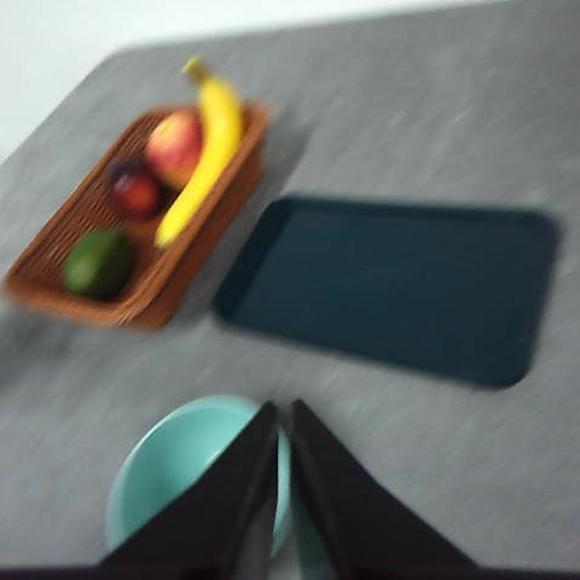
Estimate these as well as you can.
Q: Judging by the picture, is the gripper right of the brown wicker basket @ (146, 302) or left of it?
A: right
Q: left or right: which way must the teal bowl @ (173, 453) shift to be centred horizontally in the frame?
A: right
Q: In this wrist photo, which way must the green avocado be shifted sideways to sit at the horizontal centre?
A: right
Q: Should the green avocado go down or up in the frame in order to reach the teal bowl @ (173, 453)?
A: down
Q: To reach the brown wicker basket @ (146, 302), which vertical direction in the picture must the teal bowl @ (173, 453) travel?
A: up
